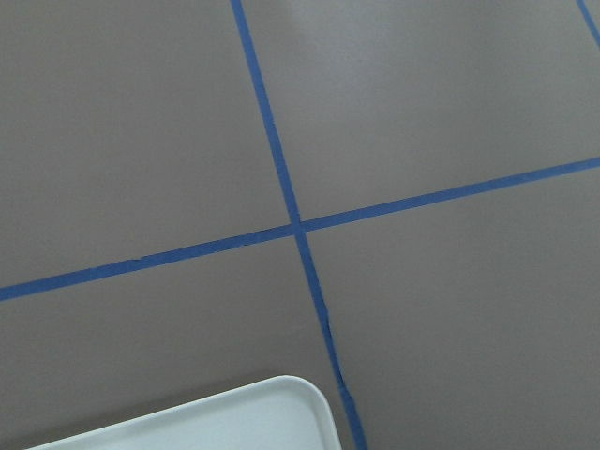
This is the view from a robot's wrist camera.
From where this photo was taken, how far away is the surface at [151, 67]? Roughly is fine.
0.38 m

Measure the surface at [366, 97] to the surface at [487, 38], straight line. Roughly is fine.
0.14 m

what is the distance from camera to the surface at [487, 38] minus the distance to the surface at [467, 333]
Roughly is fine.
0.07 m

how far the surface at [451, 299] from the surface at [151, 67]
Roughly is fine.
0.32 m

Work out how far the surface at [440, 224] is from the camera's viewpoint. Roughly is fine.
0.36 m

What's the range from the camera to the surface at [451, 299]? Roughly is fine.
0.35 m

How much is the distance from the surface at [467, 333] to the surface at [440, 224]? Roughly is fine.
0.09 m

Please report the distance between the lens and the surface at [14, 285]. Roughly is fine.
0.33 m

